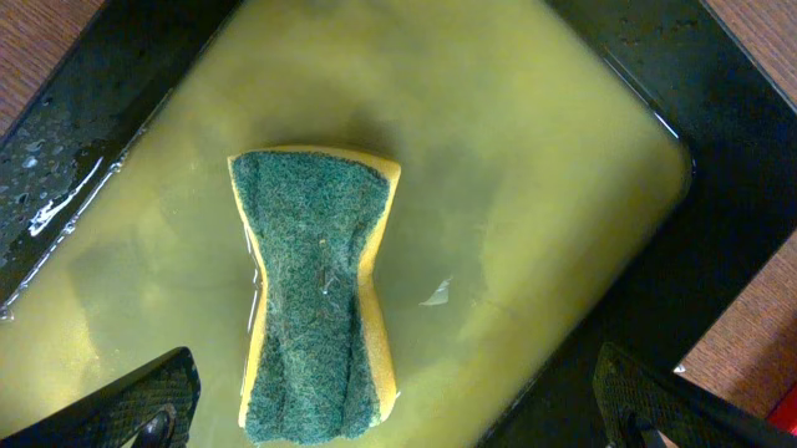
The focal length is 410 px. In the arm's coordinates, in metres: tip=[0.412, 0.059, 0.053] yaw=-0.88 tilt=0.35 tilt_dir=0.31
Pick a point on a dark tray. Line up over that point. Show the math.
Dark tray: at (663, 41)
Going straight down, the gripper lands at: (380, 310)
Error right in the image ≈ 0.091 m
Error up in the image ≈ 0.088 m
Image right, in the arm's axes = (cos(yaw), sin(yaw)) = (cos(-0.88), sin(-0.88)) = (0.637, -0.771)
Image up, in the arm's axes = (-sin(yaw), cos(yaw)) = (0.771, 0.637)
Move = error right · image right + error up · image up = 0.091 · (0.637, -0.771) + 0.088 · (0.771, 0.637) = (0.126, -0.014) m
Goal = tip + move = (0.412, 0.059) + (0.126, -0.014) = (0.538, 0.045) m
Distance to move = √(0.126² + (-0.014)²) = 0.127 m
Lined up before the move (within 0.02 m)? 0.127 ≥ 0.02, so no
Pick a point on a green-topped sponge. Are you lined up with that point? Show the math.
Green-topped sponge: at (314, 192)
Going straight down, the gripper lands at: (380, 310)
Error right in the image ≈ -0.020 m
Error up in the image ≈ 0.040 m
Image right, in the arm's axes = (cos(yaw), sin(yaw)) = (cos(-0.88), sin(-0.88)) = (0.637, -0.771)
Image up, in the arm's axes = (-sin(yaw), cos(yaw)) = (0.771, 0.637)
Move = error right · image right + error up · image up = -0.020 · (0.637, -0.771) + 0.040 · (0.771, 0.637) = (0.018, 0.041) m
Goal = tip + move = (0.412, 0.059) + (0.018, 0.041) = (0.430, 0.100) m
Distance to move = √(0.018² + 0.041²) = 0.045 m
Lined up (within 0.02 m)? 0.045 ≥ 0.02, so no
